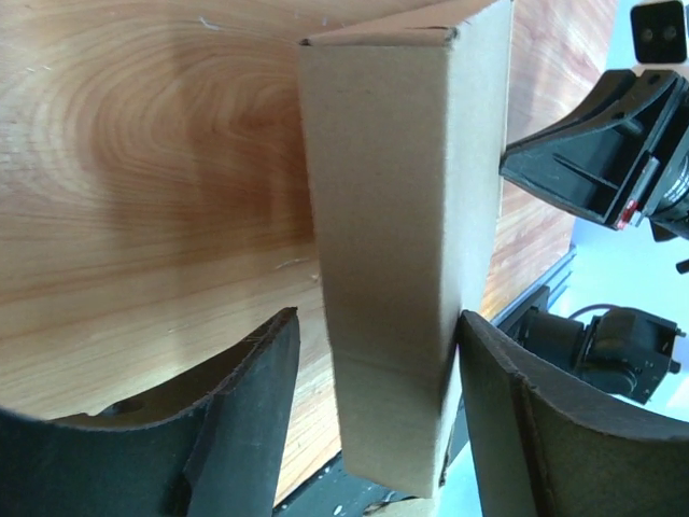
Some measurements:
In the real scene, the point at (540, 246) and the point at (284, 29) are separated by 0.459 meters, point to point.
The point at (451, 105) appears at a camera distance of 0.089 meters.
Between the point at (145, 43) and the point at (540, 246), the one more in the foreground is the point at (145, 43).
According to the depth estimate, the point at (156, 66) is 0.129 meters from the camera.
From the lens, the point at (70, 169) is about 0.118 meters away.
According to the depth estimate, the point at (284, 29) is 0.160 meters from the camera.
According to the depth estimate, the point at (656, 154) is 0.279 meters from the camera.
